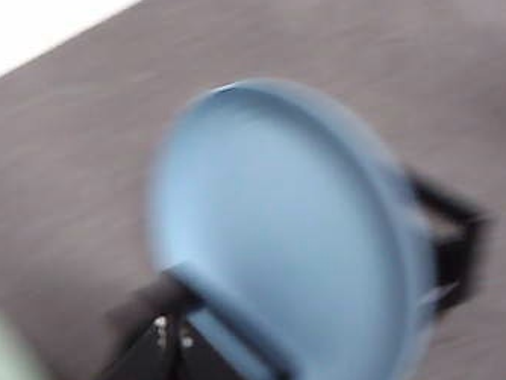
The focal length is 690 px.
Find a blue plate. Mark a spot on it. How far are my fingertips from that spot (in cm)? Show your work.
Where the fingertips would meet: pixel (173, 342), depth ≈ 13.3 cm
Blue plate: pixel (285, 214), depth ≈ 40.9 cm
Forward = object depth − fingertip depth = 40.9 − 13.3 = 27.6 cm
Right of the fingertips ≈ 6.7 cm
Down from the fingertips ≈ -2.1 cm
Total distance = √(forward² + right² + down²) = √(27.6² + 6.7² + (-2.1)²) = 28.5 cm
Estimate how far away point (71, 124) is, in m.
0.68
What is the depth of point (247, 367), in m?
0.38
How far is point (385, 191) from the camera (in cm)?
34.6
